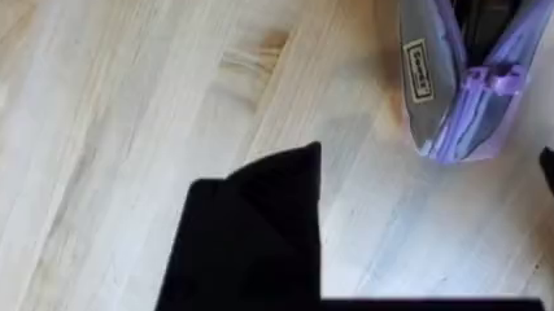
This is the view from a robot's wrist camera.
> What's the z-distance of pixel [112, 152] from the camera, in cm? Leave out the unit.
44.2
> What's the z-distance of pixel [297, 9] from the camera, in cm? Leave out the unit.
37.4
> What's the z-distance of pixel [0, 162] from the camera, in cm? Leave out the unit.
48.1
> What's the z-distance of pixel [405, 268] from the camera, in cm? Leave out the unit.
37.0
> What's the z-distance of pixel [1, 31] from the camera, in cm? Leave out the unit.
46.5
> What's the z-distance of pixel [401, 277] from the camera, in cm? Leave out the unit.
37.1
